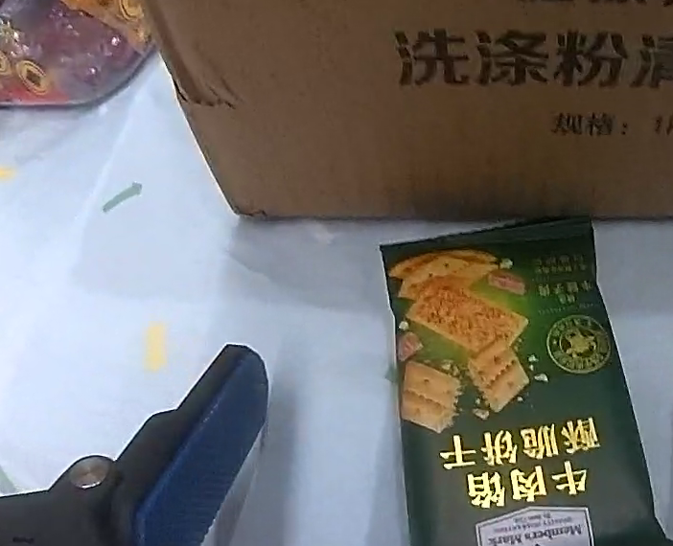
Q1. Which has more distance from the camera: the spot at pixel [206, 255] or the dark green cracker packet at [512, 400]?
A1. the spot at pixel [206, 255]

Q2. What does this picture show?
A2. A dark green cracker packet lies upside down on a pale surface in front of a brown cardboard box, with a gripper finger at the lower left.

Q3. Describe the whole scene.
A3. A brown cardboard box printed with Chinese characters stands on a whitish surface with a few yellow and green marks. A dark green packet with pictures of crackers lies in front of it, its text upside down. A black gripper finger with a blue pad reaches in at the lower left, and part of a shiny reddish item shows at the top left.

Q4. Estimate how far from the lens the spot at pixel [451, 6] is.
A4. around 0.092 m

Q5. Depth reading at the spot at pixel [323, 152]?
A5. around 0.132 m

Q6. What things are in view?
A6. Green cracker packet, cardboard box, blue-padded gripper finger, shiny reddish item

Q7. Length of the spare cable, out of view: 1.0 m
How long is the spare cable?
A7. 1.0 m

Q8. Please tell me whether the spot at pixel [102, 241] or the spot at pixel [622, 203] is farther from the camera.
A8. the spot at pixel [102, 241]

